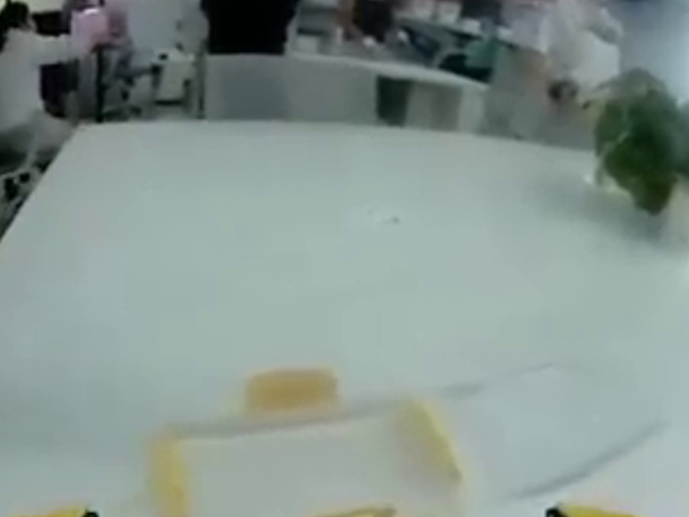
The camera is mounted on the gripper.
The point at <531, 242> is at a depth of 68.5 cm.
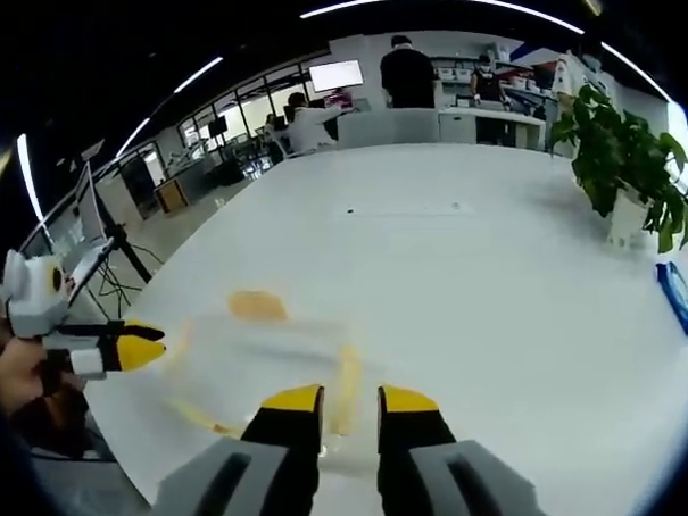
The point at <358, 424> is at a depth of 17.0 cm.
